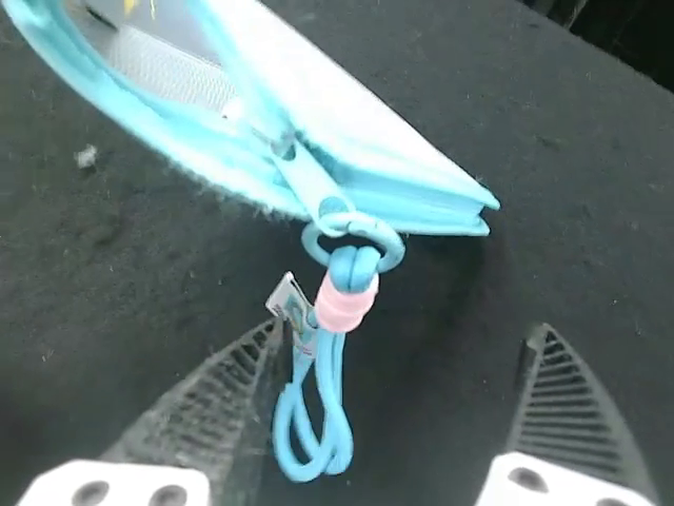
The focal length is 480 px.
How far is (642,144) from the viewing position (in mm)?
325

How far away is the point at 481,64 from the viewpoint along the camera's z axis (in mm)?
336

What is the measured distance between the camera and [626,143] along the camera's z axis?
12.71 inches

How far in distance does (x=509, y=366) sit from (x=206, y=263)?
16.2 cm

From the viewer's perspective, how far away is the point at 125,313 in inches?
8.90

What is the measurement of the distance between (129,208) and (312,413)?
0.140 metres

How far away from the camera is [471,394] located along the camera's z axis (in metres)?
0.233

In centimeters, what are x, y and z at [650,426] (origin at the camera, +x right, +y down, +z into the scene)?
(16.1, 8.9, 23.9)

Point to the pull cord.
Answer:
(332, 305)

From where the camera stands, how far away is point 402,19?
0.344 meters

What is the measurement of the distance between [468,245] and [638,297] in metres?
0.101

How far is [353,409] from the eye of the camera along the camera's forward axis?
222 mm

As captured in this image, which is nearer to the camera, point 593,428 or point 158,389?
point 593,428

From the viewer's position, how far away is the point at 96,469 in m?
0.075

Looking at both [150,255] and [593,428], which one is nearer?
[593,428]

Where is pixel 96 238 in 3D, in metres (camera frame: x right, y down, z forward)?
(-0.117, -0.005, 0.240)

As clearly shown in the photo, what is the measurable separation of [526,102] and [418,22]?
0.316 ft

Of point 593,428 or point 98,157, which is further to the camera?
point 98,157
